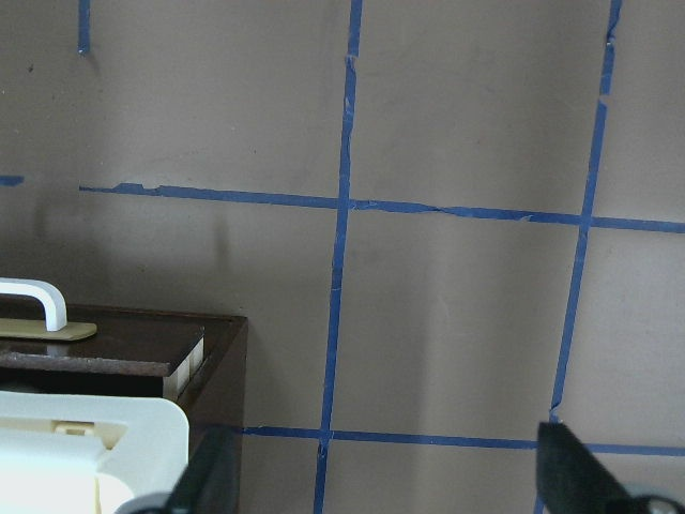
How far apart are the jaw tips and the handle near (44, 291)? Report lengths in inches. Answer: 12.1 inches
